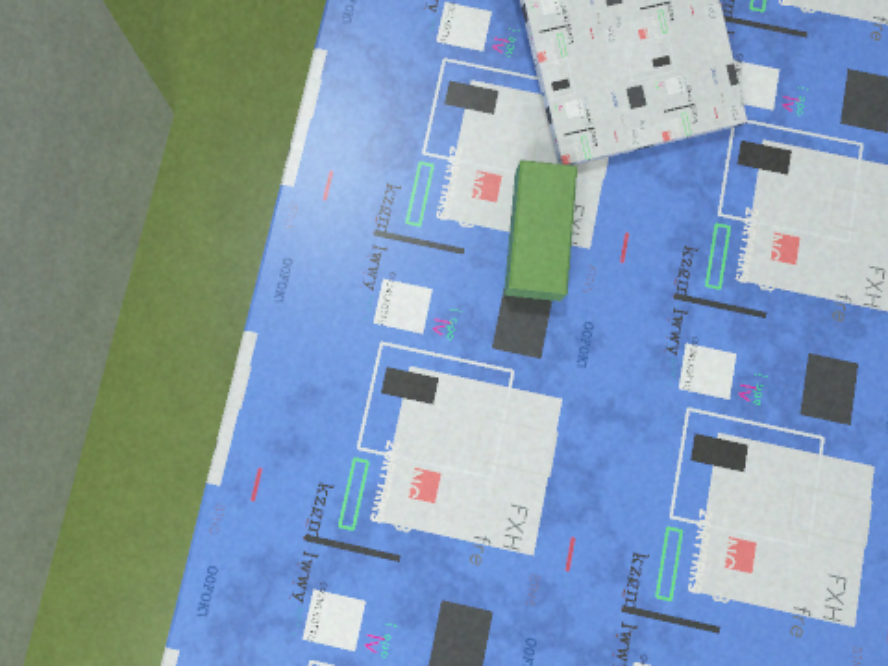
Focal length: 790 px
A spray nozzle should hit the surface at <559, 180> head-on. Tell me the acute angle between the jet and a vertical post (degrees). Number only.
0
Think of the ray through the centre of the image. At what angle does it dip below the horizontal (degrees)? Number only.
80
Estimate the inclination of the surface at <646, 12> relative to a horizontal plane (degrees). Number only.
10
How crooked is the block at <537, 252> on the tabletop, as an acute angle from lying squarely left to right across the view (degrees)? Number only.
84
